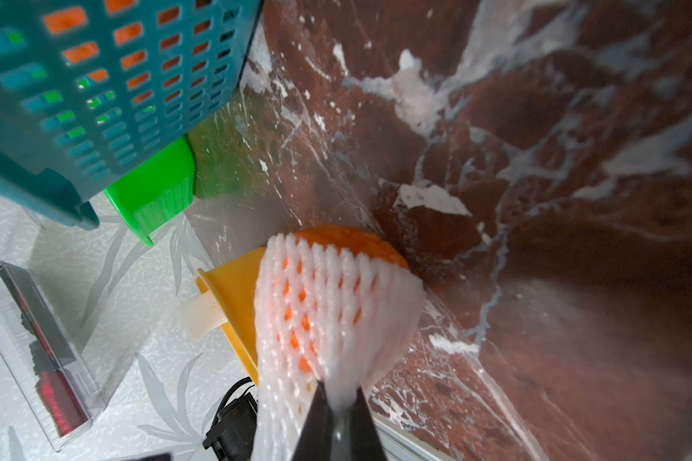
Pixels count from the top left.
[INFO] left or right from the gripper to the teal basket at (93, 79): left
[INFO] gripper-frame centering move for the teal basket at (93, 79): left 2.9 inches, then up 3.6 inches
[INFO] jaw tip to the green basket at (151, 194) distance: 12.2 inches
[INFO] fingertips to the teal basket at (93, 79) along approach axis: 1.1 inches
